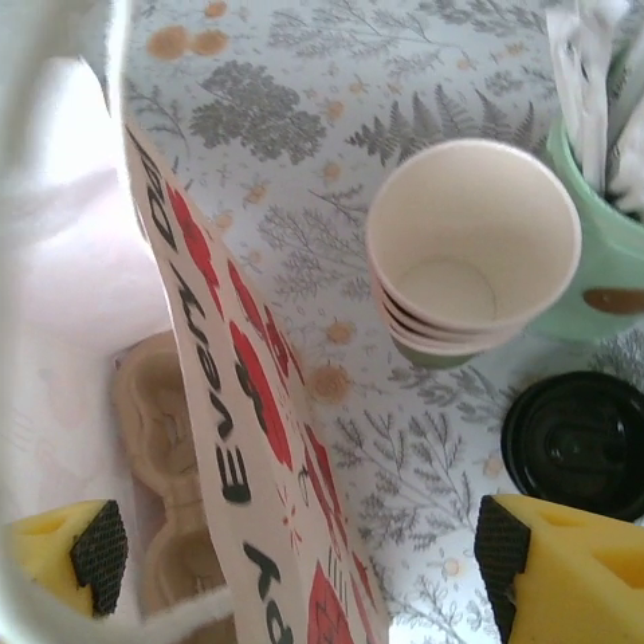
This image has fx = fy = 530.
Given the gripper's current pointing direction, how far ahead of the fingertips is the moulded cup carrier at (164,444)? -> About 7.4 inches
how far sideways is the black lid at (586,444) from the tool tip -> Right 7.0 inches
how much do we shift the wrist sideways to center the fingers on the takeout coffee at (472,248) -> Right 4.1 inches
Tell me the sideways offset of the moulded cup carrier at (164,444) relative to the end effector. -> Left 3.1 inches
what's the forward distance to the takeout coffee at (472,248) from the fingertips along the approach axis -> About 8.8 inches
